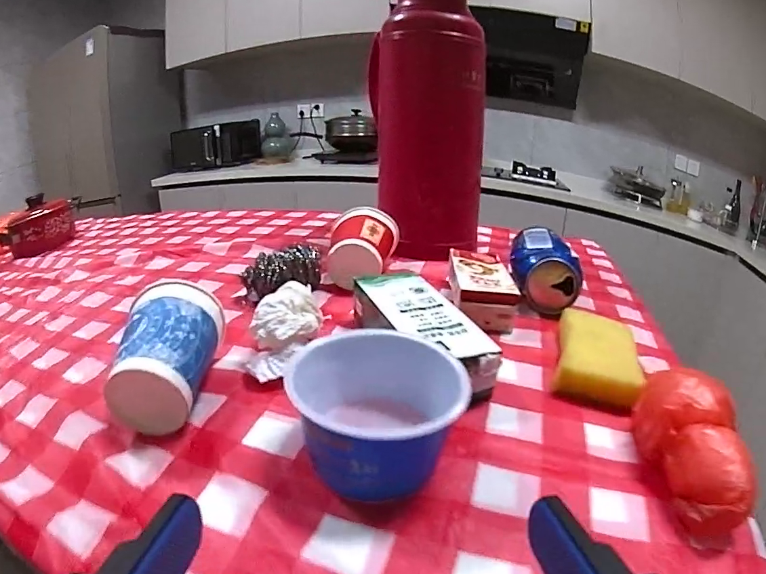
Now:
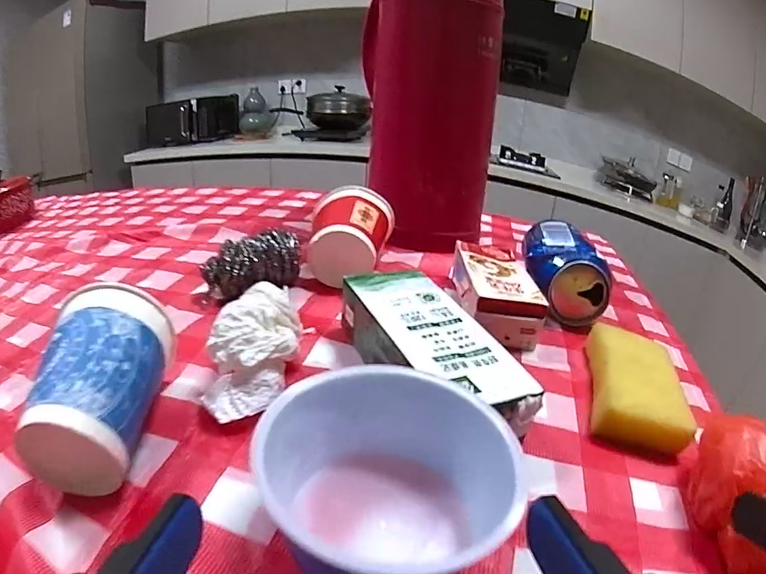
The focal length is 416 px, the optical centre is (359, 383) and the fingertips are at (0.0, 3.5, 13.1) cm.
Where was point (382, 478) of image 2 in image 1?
[380, 414]
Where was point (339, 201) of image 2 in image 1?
[352, 220]
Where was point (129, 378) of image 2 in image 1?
[194, 345]
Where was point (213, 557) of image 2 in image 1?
[253, 466]
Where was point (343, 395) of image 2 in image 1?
[348, 349]
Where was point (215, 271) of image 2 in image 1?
[252, 277]
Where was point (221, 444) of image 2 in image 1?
[260, 397]
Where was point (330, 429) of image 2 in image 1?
[340, 374]
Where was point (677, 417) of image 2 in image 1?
[629, 376]
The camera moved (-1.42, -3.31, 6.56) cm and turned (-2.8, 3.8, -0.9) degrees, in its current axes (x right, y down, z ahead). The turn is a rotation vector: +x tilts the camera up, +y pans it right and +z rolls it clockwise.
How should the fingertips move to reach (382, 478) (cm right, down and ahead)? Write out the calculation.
Match in image 1: (380, 414)
Lens distortion: small
With the camera's turn undone = (380, 414) rotated by (2.8, -3.8, 0.9) degrees = (352, 394)
Parallax in y = 394 - 478 = -84 px
Pixels from centre = 394 - 383 = 11 px
Depth = (focal length * move down - pixels from centre * move ahead) / parallax = (416 * (-3.31) - 11 * 6.56) / (-84) = (-1376.96 - 72.16) / (-84) = -1449.12 / (-84) = 17.3 cm
Right of the camera = (x - centre x) * depth / focal length = (382 - 359) * 17.3 / 416 = 1.0 cm
Down from the camera = (y - centre y) * depth / focal length = (478 - 383) * 17.3 / 416 = 4.0 cm
From the fingertips = (right, down, depth) - fingertips = (1.0, 4.0, 17.3) - (0.0, 3.5, 13.1) = (1.0, 0.5, 4.2) cm
Between the fingers? no
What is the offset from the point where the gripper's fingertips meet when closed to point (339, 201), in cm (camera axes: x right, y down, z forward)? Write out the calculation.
Match in image 1: (352, 220)
Lens distortion: small
With the camera's turn undone = (352, 220) rotated by (2.8, -3.8, 0.9) degrees = (327, 195)
Parallax in x = 327 - 339 = -12 px
Pixels from centre = 327 - 359 = -32 px
Depth = (focal length * move right - pixels from centre * move ahead) / parallax = (416 * (-1.42) - (-32) * 6.56) / (-12) = (-590.72 - (-209.92)) / (-12) = -380.8 / (-12) = 31.7 cm
Right of the camera: about -1.6 cm
Down from the camera: about -14.9 cm
From the fingertips = (right, down, depth) - fingertips = (-1.6, -14.9, 31.7) - (0.0, 3.5, 13.1) = (-1.6, -18.4, 18.6) cm
Between the fingers? no
